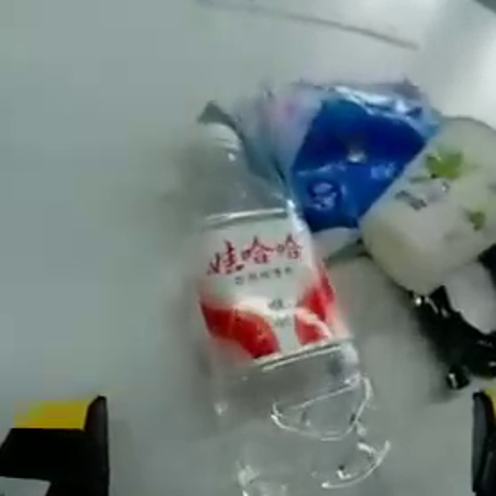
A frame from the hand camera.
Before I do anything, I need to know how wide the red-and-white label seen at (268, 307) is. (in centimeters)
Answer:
4.3 cm.
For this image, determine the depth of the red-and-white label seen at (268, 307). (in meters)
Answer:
0.118 m.
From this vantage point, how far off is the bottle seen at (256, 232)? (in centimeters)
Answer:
13.3 cm.
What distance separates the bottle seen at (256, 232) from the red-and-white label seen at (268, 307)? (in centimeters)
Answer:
2.8 cm.
